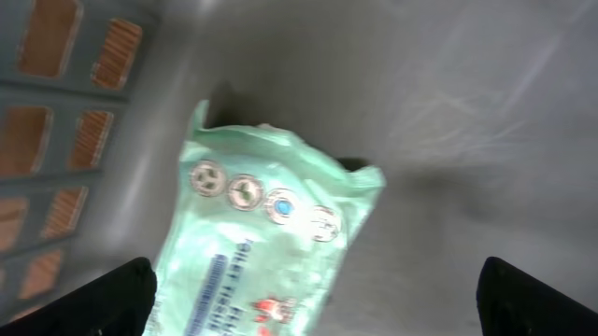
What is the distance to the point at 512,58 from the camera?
0.107 meters

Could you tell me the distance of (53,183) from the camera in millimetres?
118

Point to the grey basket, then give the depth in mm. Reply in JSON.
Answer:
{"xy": [56, 112], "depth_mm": 105}

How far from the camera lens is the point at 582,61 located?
10.2 cm

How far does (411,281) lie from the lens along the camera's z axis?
128 mm

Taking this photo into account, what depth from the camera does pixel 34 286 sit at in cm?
13.9

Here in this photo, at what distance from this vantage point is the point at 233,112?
13.3 cm

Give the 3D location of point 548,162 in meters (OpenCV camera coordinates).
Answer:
(0.090, -0.002, 0.109)

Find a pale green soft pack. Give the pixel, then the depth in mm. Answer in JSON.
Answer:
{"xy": [262, 232], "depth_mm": 115}

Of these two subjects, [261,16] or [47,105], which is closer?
[47,105]

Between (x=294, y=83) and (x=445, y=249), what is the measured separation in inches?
3.61

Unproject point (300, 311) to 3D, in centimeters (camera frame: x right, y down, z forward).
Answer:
(0.0, 5.7, 12.1)

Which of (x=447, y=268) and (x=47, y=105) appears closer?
(x=47, y=105)

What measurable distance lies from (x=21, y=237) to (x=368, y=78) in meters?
0.152

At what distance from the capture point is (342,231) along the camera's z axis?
0.385 ft

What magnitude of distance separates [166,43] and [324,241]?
0.104m

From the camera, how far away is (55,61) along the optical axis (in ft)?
0.315
